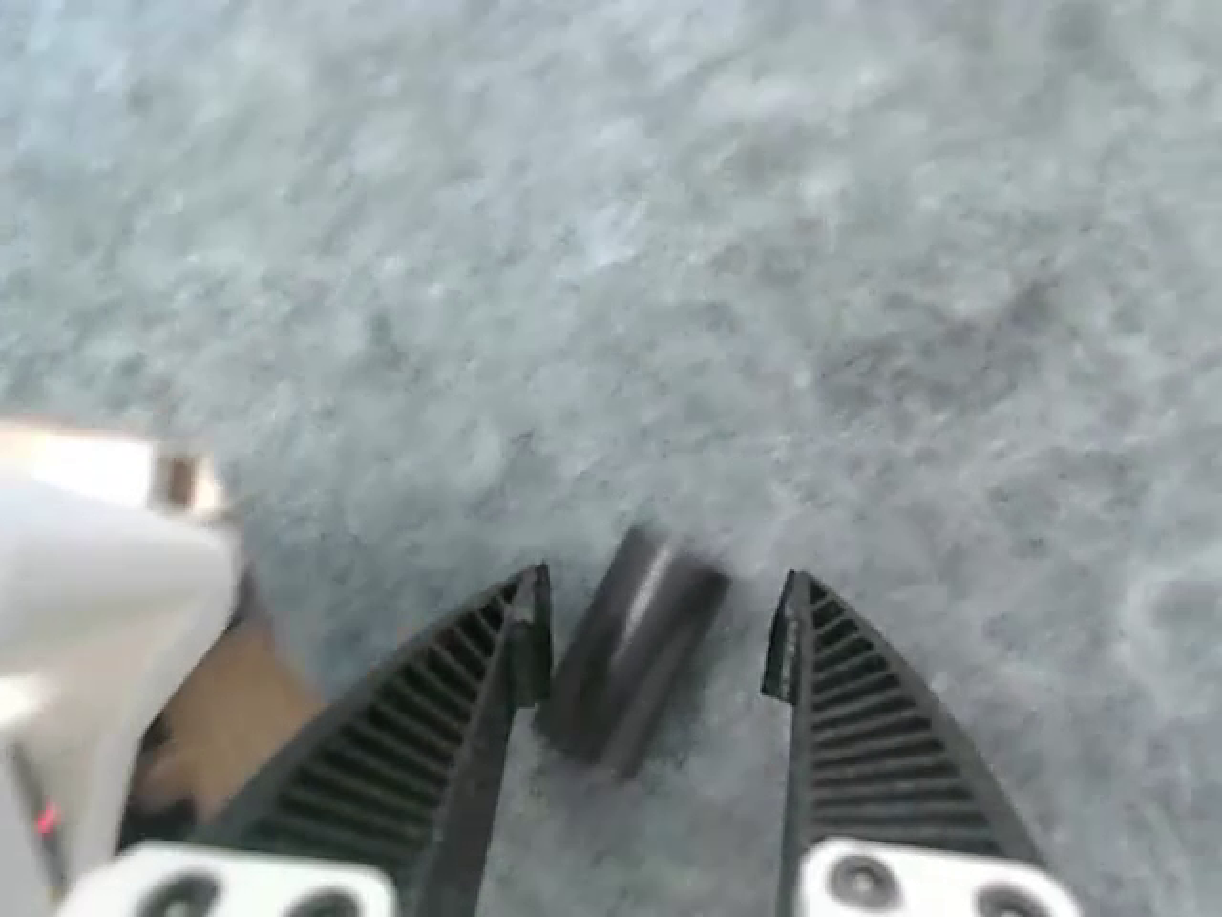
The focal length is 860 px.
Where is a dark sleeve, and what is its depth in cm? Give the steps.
Pixel: (634, 648)
Endpoints: (575, 759), (681, 551)
Size in the image = sqrt((681 - 575)^2 + (759 - 551)^2) = 233 px
True size: about 3.5 cm
Distance from the camera = focal length * true size / size in the image = 860 * 3.5 / 233 = 12.9 cm
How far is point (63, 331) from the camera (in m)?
0.160
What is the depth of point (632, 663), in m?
0.130
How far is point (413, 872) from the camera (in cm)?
7.8
